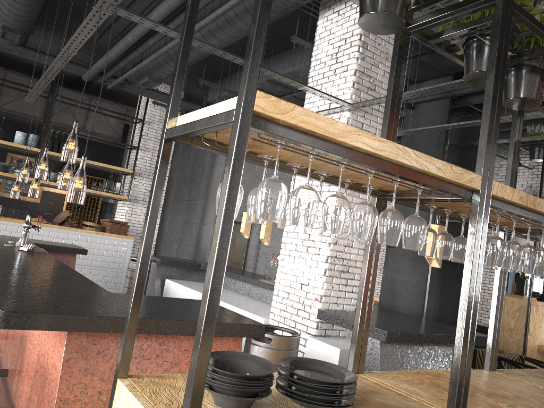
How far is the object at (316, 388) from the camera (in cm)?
181.3
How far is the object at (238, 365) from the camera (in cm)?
164.3
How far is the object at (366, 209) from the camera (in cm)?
179.6
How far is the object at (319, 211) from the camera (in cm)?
203.3
